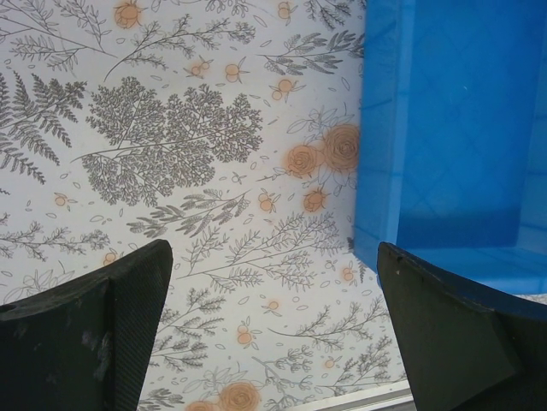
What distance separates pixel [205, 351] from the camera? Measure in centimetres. That's 32.1 cm.
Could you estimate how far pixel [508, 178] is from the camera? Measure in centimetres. Looks like 33.6 cm.
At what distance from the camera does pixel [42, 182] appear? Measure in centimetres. Approximately 27.8 cm.
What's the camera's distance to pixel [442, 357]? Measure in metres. Roughly 0.097 m from the viewpoint.
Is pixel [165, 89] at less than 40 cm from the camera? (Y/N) Y
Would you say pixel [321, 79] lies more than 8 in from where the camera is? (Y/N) Y
